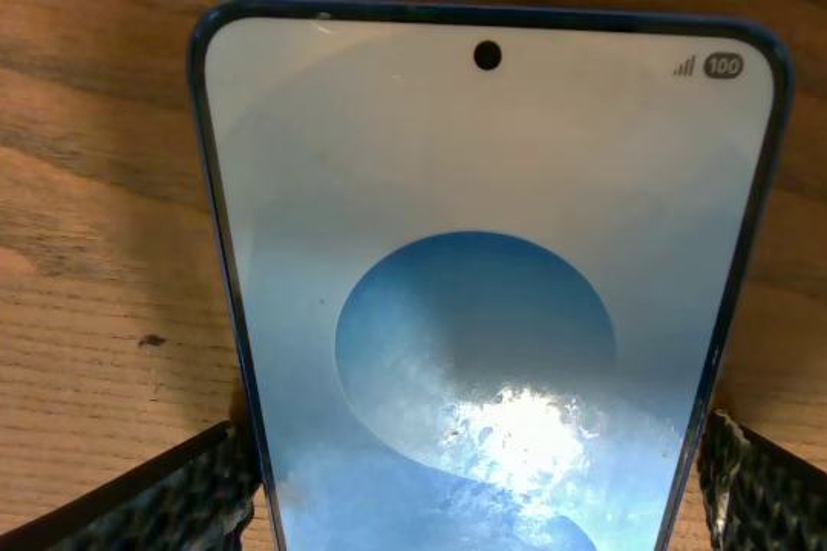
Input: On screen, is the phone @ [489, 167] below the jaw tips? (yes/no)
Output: no
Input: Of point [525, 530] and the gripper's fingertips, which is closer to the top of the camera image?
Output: the gripper's fingertips
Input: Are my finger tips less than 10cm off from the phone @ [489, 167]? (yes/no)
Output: yes
